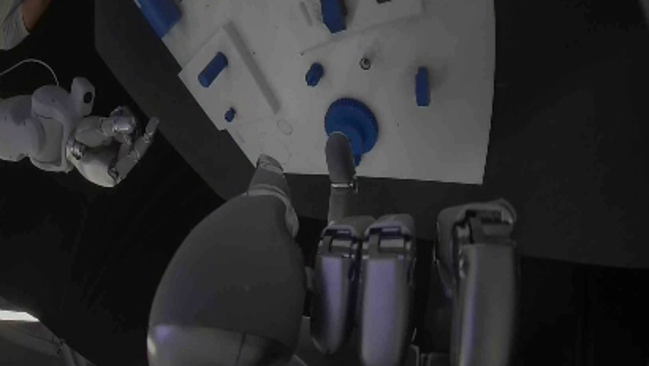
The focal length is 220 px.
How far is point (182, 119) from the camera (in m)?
0.420
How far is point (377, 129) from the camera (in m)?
0.214
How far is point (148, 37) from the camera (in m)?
0.268
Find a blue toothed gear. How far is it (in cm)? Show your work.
Position in the image: (350, 116)
Edges: (332, 104), (373, 146)
Apparent span = √((373 − 332)² + (146 − 104)²) = 59 px
Actual span ≈ 5.6 cm
Distance from the camera = focal length × actual span ÷ apparent span = 220 × 5.6 ÷ 59 = 20.9 cm
